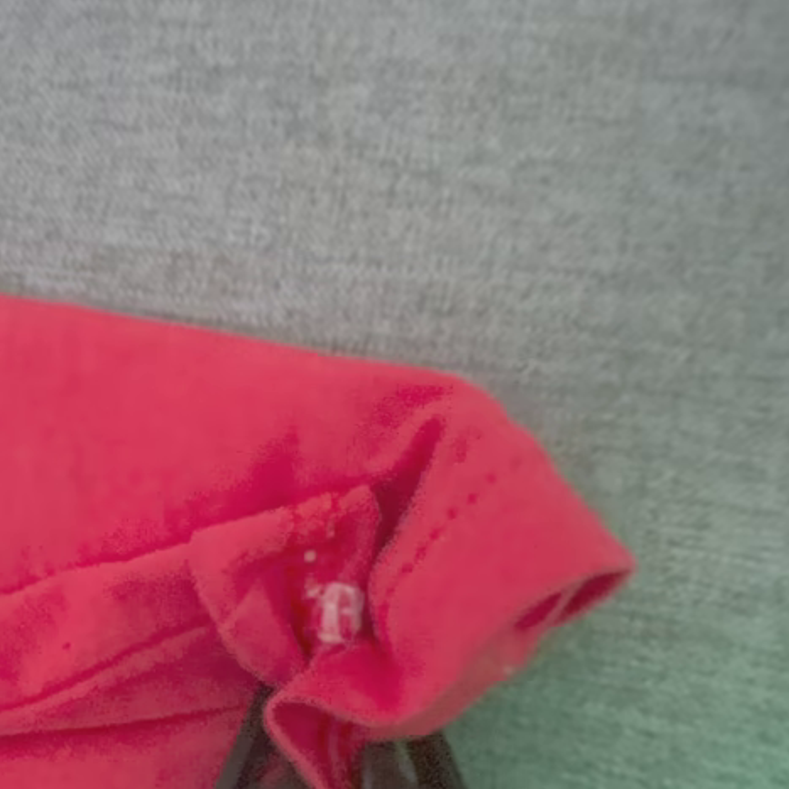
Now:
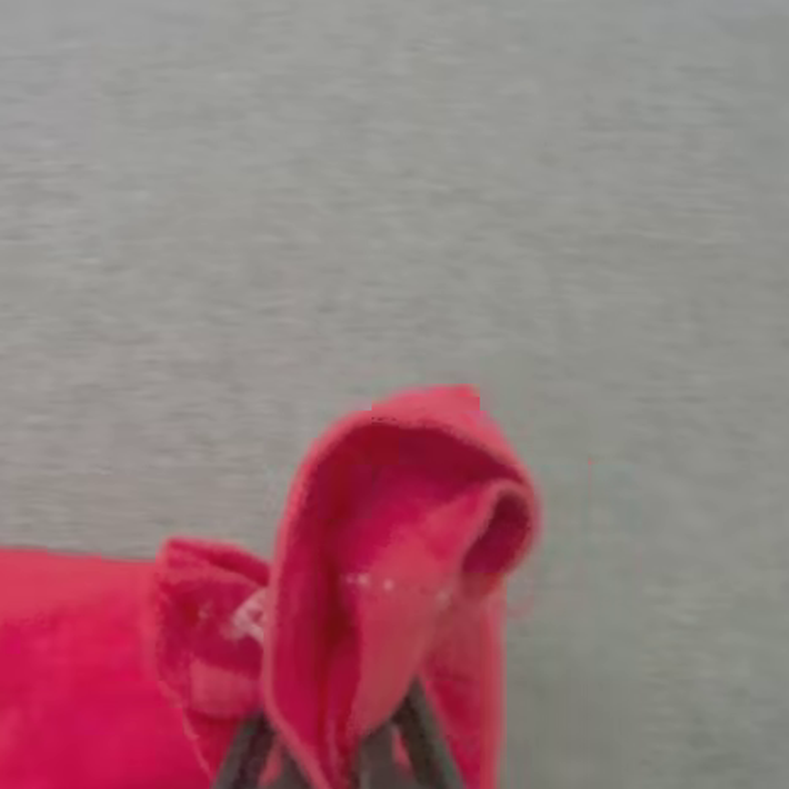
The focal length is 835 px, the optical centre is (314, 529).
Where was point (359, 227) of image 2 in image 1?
out of view
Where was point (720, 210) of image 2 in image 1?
out of view
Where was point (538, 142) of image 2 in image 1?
out of view
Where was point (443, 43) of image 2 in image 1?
out of view
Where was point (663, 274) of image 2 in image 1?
out of view
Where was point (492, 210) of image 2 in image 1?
out of view
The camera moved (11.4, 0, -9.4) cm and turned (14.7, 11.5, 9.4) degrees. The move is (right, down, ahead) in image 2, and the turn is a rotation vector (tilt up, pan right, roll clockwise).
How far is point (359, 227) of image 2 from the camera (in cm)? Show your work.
Match in image 1: out of view, so can't triangulate
Depth ≈ 22.2 cm
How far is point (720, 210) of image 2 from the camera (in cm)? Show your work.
Match in image 1: out of view, so can't triangulate
Depth ≈ 22.4 cm
